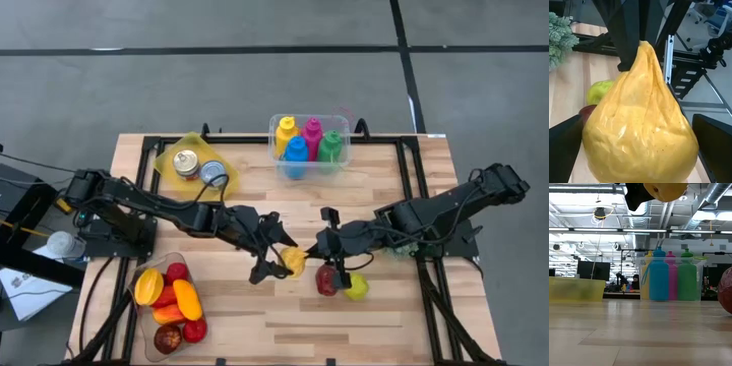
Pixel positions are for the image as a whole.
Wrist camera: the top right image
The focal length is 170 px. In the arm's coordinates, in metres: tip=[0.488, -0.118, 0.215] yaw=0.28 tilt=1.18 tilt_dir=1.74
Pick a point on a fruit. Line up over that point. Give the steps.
Fruit: pixel (639, 129)
Spot straight below the gripper: (640, 121)
Error right in the image ≈ -0.009 m
Error up in the image ≈ -0.019 m
Image right, in the arm's axes = (cos(yaw), sin(yaw)) = (cos(0.28), sin(0.28)) = (0.961, 0.276)
Image up, in the arm's axes = (-sin(yaw), cos(yaw)) = (-0.276, 0.961)
Move = error right × image right + error up × image up = -0.009 × (0.961, 0.276) + (-0.019) × (-0.276, 0.961) = (-0.003, -0.021) m
Goal = tip + move = (0.488, -0.118) + (-0.003, -0.021) = (0.485, -0.139) m
Distance to move = √((-0.003)² + (-0.021)²) = 0.021 m
Already lined up (within 0.02 m)? 0.021 ≥ 0.02, so no
